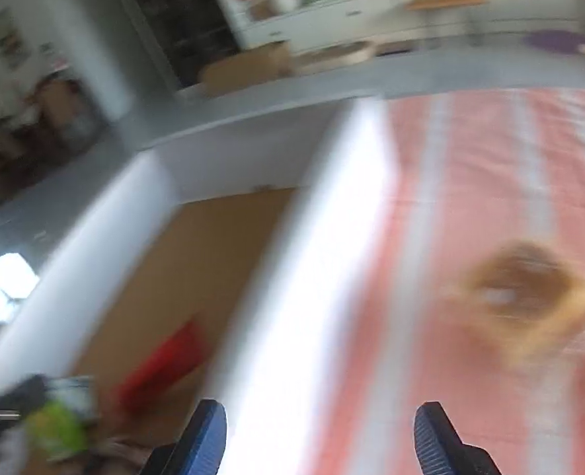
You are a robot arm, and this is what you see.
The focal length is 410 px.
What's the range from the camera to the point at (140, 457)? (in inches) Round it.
10 in
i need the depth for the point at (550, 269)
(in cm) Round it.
20 cm
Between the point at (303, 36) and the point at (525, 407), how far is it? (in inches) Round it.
117 in
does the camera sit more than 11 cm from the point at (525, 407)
Yep
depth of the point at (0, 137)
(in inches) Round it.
143 in
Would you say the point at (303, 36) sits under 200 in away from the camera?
Yep
